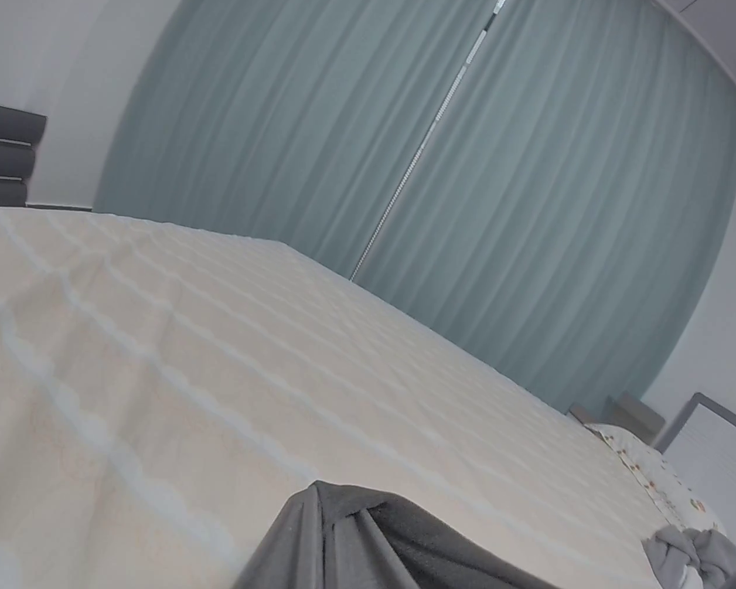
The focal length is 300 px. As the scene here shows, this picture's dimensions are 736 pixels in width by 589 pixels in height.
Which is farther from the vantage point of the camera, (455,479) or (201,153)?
(201,153)

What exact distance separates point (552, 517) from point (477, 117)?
4.736ft

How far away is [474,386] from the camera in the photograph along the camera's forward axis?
2.107 ft

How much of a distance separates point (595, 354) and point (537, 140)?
40.51 inches

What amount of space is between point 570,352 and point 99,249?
1713mm

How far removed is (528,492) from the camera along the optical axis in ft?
0.991

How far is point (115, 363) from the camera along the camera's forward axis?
0.155 metres

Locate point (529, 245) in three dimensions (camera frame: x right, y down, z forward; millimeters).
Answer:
(717, -230, 1304)

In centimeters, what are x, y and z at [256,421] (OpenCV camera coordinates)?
(-7.6, 8.7, 18.8)

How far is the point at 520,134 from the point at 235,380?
1515 millimetres

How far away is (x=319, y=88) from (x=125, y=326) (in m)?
1.466

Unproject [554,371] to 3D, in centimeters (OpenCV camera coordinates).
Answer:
(91.7, 34.3, 135.7)

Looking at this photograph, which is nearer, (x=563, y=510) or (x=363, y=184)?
(x=563, y=510)

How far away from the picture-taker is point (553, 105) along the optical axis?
1213 millimetres

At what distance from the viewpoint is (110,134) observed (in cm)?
131.8

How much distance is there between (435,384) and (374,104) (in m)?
1.268

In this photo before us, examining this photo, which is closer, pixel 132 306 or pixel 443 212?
pixel 132 306

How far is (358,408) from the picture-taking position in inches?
11.18

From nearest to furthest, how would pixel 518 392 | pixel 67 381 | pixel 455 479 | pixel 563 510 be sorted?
pixel 67 381 → pixel 455 479 → pixel 563 510 → pixel 518 392

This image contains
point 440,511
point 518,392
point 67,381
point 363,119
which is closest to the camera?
point 67,381

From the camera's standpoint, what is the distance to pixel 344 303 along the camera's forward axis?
70.5cm

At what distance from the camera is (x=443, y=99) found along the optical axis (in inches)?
49.30

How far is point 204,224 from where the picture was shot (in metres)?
1.402
